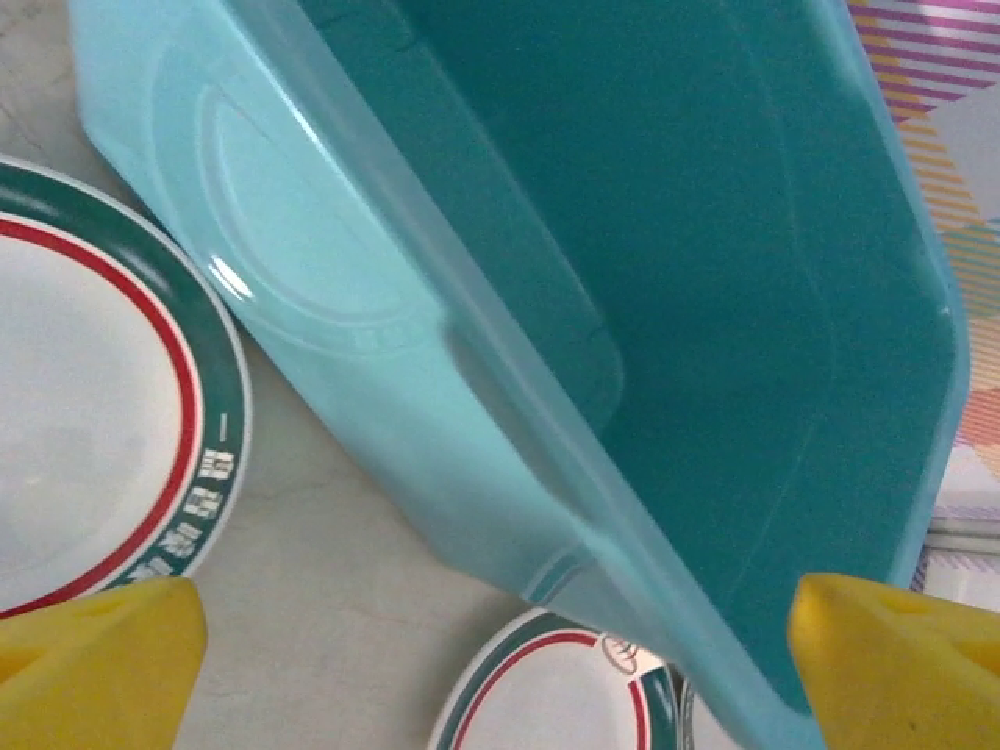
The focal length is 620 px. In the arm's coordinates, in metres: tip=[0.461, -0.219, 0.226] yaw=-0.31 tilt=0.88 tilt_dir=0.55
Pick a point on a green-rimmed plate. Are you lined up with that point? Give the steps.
Green-rimmed plate: pixel (553, 683)
Where the gripper would land if lowered straight down: (196, 533)
Offset right in the image ≈ 0.191 m
Offset up in the image ≈ -0.092 m
Image right, in the arm's axes = (cos(yaw), sin(yaw)) = (cos(-0.31), sin(-0.31)) = (0.952, -0.305)
Image up, in the arm's axes = (-sin(yaw), cos(yaw)) = (0.305, 0.952)
Move = offset right × image right + offset up × image up = 0.191 × (0.952, -0.305) + (-0.092) × (0.305, 0.952) = (0.154, -0.146) m
Target = tip + move = (0.461, -0.219) + (0.154, -0.146) = (0.615, -0.365) m
Length of the move = √(0.154² + (-0.146)²) = 0.212 m
Lined up (within 0.02 m)? 0.212 ≥ 0.02, so no
